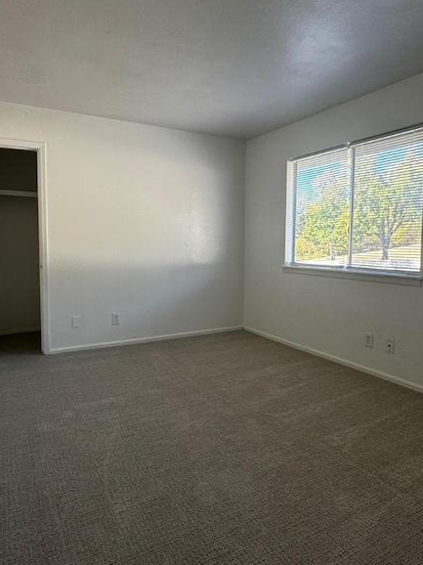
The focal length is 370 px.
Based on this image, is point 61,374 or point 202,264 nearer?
point 61,374

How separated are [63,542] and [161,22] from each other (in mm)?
2713

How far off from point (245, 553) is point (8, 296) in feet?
14.5

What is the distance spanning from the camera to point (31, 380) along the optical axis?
3108 mm

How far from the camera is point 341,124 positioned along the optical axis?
360cm

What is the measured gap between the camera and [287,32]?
89.5 inches

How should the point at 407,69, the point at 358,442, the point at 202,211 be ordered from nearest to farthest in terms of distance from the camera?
the point at 358,442
the point at 407,69
the point at 202,211

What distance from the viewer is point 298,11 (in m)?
2.06

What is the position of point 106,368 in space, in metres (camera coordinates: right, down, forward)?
(-1.00, 0.80, 3.46)

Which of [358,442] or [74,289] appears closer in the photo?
[358,442]

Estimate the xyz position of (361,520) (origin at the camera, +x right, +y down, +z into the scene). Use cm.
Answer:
(65, 103, 169)

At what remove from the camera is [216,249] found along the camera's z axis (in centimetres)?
484

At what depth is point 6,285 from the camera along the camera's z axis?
15.5 feet

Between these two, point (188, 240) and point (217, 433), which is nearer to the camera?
point (217, 433)

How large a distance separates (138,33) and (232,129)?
2.24 meters

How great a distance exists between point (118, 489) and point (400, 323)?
2.59 meters

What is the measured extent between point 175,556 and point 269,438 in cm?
100

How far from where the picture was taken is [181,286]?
4609mm

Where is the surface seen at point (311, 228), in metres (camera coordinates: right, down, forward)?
(1.08, -0.61, 4.10)

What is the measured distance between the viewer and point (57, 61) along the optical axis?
258cm

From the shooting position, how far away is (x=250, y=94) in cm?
327

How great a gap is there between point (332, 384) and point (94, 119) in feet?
11.6

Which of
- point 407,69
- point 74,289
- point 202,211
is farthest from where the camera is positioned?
point 202,211
